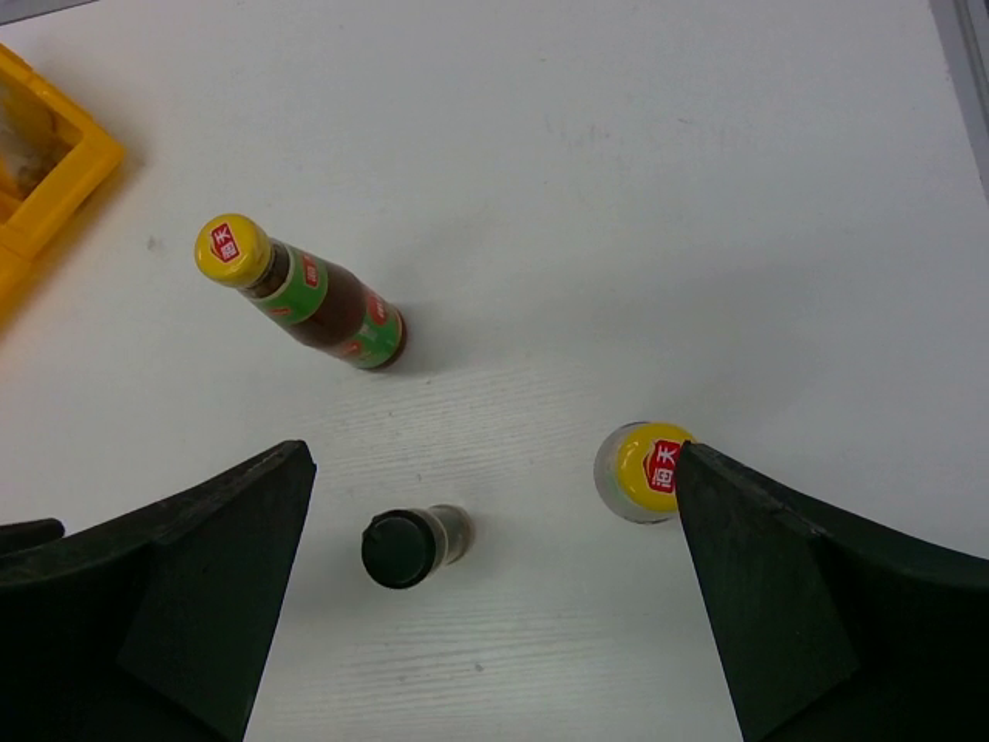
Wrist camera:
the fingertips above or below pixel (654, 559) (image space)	above
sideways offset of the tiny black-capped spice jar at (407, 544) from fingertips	4.3 cm left
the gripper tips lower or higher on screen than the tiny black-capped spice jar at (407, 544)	higher
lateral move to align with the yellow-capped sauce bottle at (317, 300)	9.3 cm left
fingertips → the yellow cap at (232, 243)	18.5 cm
